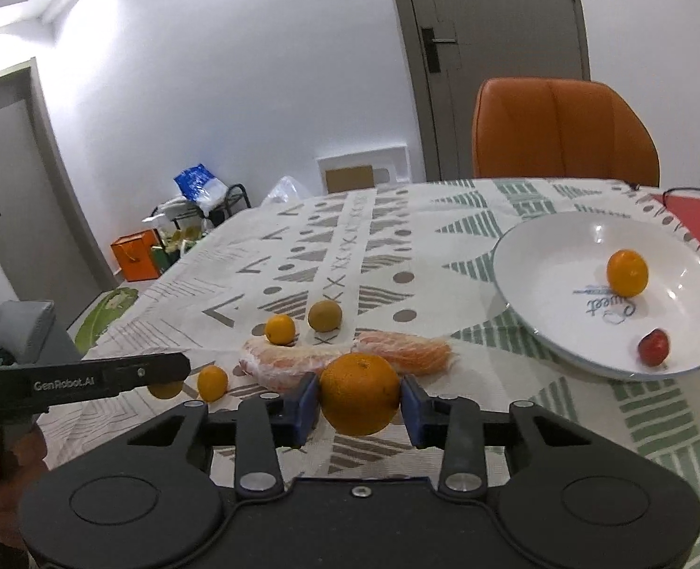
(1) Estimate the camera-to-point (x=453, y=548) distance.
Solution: 4 centimeters.
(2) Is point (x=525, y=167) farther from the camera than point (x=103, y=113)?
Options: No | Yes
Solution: No
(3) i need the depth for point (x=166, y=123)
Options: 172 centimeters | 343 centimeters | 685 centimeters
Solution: 172 centimeters
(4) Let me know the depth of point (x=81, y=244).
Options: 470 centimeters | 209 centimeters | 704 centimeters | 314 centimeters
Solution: 209 centimeters
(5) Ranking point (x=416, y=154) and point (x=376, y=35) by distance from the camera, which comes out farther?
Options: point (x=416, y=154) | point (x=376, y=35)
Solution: point (x=416, y=154)
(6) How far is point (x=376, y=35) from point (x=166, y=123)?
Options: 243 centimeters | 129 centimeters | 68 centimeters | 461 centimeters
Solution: 129 centimeters
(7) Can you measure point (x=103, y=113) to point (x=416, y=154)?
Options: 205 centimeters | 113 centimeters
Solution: 205 centimeters
